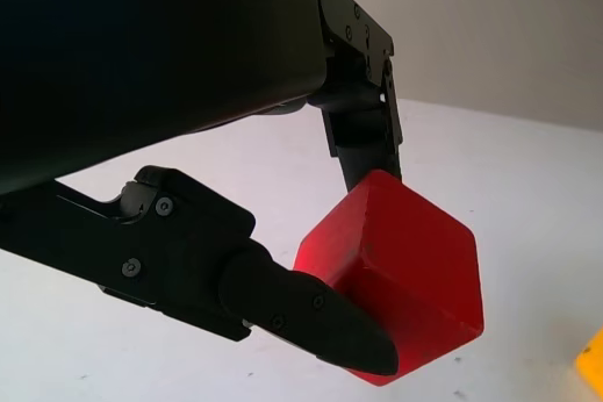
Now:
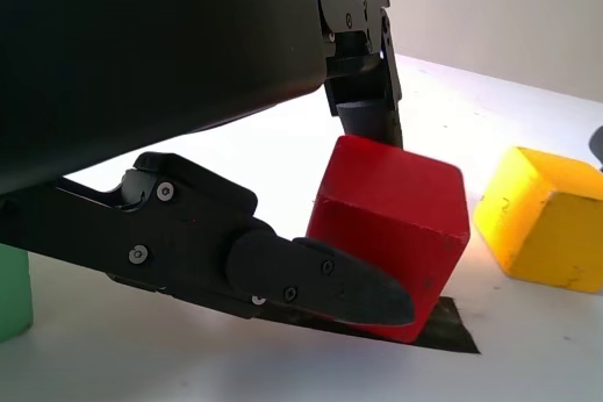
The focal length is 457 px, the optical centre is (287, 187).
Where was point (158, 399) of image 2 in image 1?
out of view
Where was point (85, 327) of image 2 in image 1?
out of view
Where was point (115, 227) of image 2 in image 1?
on the gripper
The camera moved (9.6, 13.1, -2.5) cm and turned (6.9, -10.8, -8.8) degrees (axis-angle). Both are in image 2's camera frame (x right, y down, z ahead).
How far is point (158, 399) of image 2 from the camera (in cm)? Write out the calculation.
Same point in image 1: out of view, so can't triangulate
Depth by eye: about 12.2 cm
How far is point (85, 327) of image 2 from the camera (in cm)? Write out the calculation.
Same point in image 1: out of view, so can't triangulate
Depth by eye: about 13.7 cm
